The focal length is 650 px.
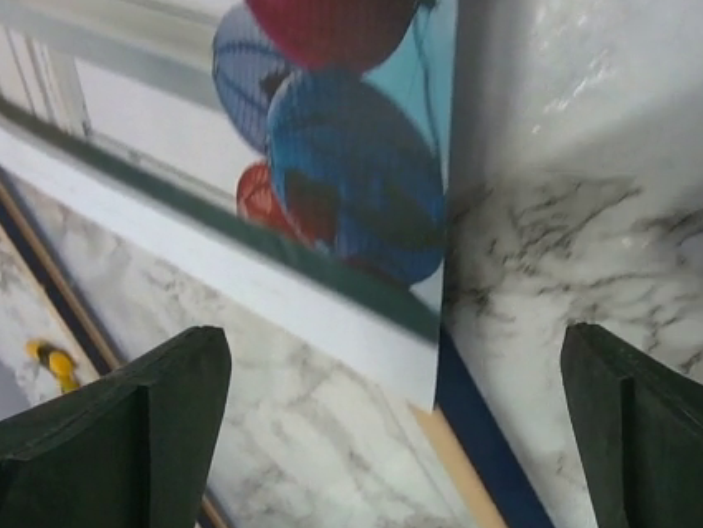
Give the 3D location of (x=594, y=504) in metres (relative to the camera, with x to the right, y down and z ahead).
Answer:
(0.047, 0.046, 0.121)

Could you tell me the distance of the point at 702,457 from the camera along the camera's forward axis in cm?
7.3

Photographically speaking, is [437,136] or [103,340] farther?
[103,340]

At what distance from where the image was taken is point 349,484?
0.324m

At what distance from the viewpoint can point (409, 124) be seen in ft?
0.530

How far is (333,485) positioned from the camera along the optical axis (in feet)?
1.105

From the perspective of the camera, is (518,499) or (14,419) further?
(518,499)

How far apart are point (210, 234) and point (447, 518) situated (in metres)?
0.155

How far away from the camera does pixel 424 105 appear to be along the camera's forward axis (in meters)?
0.156

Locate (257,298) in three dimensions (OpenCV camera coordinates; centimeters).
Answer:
(-3.5, 1.3, 25.2)

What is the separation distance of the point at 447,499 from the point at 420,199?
15.2cm

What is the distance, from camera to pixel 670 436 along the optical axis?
82 millimetres

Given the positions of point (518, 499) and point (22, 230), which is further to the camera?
point (22, 230)

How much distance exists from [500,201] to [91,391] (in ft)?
0.373

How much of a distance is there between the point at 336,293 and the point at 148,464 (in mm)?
113

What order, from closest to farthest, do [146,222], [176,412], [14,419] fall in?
[14,419]
[176,412]
[146,222]

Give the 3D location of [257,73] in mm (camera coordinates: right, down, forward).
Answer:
(-27, -56, 193)

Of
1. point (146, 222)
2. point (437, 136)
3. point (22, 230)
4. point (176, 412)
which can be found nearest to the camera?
point (176, 412)

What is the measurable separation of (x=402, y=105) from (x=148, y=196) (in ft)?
0.492

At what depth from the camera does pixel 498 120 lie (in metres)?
0.164

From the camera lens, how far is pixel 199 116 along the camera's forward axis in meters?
0.224

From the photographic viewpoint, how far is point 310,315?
0.762ft

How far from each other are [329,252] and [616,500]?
0.122m
